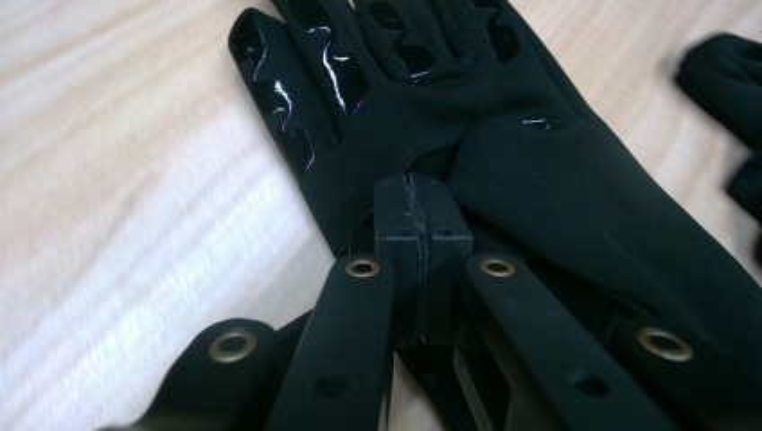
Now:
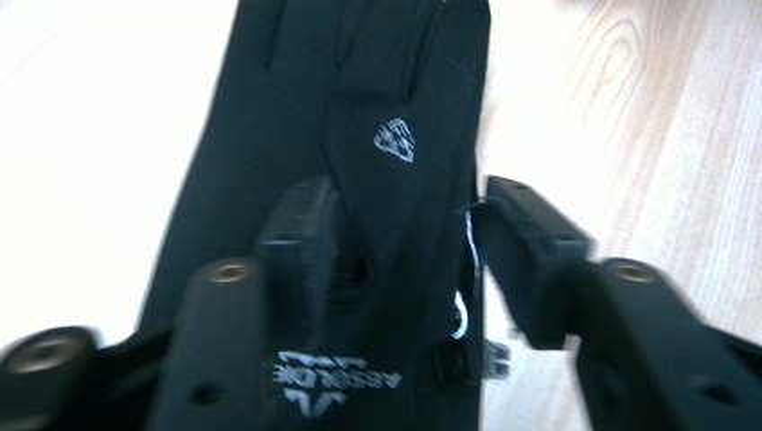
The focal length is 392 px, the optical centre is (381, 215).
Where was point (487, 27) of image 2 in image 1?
out of view
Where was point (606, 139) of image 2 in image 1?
out of view
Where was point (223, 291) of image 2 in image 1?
on the gripper
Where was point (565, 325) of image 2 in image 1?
on the gripper
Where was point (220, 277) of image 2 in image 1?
on the gripper
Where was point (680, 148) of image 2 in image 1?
out of view
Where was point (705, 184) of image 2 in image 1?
out of view
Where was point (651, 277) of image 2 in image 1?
on the gripper
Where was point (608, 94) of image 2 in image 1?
out of view
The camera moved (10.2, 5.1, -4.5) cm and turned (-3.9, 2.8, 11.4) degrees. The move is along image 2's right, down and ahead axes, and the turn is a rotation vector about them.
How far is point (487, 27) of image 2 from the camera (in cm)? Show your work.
In image 1: out of view, so can't triangulate
Depth ≈ 18.5 cm
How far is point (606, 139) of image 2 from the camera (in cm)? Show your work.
In image 1: out of view, so can't triangulate
Depth ≈ 17.5 cm
